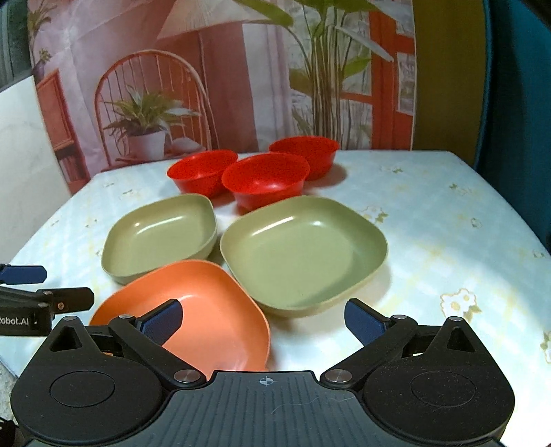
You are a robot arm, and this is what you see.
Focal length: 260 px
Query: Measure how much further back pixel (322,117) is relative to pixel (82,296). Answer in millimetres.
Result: 391 mm
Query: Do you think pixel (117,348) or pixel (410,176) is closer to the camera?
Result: pixel (117,348)
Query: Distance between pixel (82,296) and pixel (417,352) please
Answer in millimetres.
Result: 219 mm
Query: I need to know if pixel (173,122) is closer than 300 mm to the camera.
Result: no
